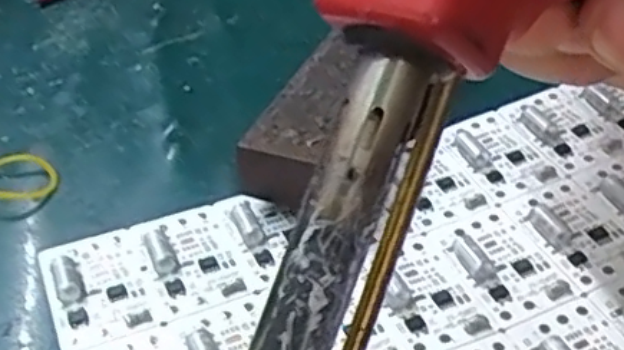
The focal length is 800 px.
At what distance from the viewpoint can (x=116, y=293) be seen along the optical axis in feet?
0.71

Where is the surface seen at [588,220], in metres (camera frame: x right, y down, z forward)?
(0.080, 0.013, 0.229)

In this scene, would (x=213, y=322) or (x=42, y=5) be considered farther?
(x=42, y=5)

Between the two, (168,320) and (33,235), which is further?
(33,235)

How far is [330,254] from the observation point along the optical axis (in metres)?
0.13

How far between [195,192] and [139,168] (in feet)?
0.08

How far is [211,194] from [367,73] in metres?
0.12

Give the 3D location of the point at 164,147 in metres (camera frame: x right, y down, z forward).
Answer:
(-0.049, -0.009, 0.268)

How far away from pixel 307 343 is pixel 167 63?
20.1cm

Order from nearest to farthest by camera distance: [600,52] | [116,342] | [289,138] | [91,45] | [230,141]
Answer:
[600,52]
[116,342]
[289,138]
[230,141]
[91,45]

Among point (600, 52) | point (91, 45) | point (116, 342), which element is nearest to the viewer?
point (600, 52)

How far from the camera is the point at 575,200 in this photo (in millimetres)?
236

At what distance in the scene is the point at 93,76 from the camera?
1.011ft

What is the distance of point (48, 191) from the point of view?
0.25 meters

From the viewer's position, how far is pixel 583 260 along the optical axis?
0.712 feet

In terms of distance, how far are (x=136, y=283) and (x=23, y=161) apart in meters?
0.07

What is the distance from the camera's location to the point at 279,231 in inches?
9.16

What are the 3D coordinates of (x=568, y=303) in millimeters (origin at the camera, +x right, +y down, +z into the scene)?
(67, 33, 207)

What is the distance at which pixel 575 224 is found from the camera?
228mm

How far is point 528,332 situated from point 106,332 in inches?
4.21

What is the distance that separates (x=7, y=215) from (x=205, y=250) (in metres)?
0.07

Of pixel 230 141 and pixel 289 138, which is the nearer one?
pixel 289 138

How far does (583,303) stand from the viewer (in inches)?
8.12
